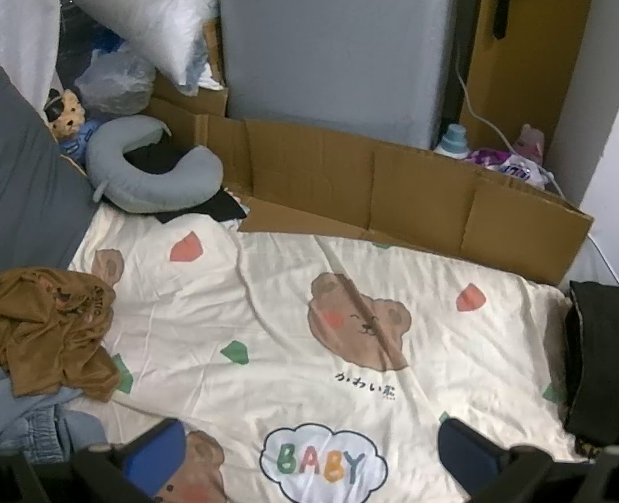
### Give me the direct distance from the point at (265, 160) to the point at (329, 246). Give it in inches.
approx. 10.5 in

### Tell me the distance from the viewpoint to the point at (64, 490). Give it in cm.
approx. 7.2 cm

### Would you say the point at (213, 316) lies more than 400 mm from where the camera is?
yes

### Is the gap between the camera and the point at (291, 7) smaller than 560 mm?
no

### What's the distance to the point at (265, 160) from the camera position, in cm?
approx. 96.3 cm

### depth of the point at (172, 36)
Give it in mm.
approx. 753 mm

